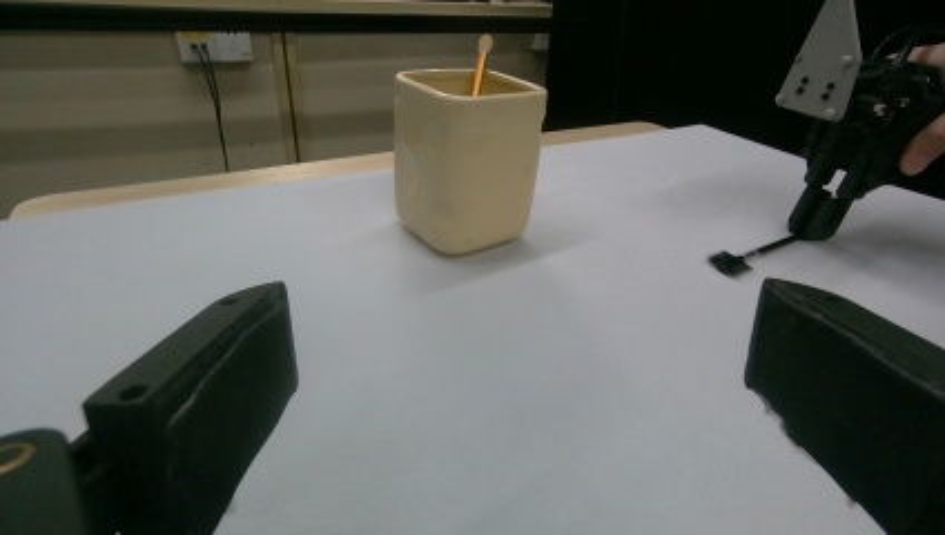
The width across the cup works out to 9.8 cm.
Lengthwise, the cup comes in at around 13.7 cm.
